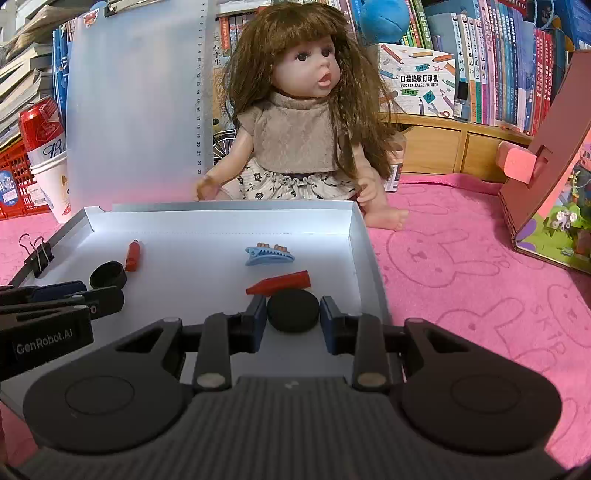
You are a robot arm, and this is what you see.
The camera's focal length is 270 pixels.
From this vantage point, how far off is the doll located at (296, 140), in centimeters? Roughly 26.5 cm.
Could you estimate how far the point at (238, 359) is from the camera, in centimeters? The depth is 14.7 cm.
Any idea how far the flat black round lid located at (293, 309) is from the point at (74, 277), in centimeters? My estimate is 20.7 cm.
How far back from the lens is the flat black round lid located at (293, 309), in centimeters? Approximately 17.1 cm.
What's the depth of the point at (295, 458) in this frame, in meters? 0.035 m.
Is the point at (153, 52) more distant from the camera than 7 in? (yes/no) yes
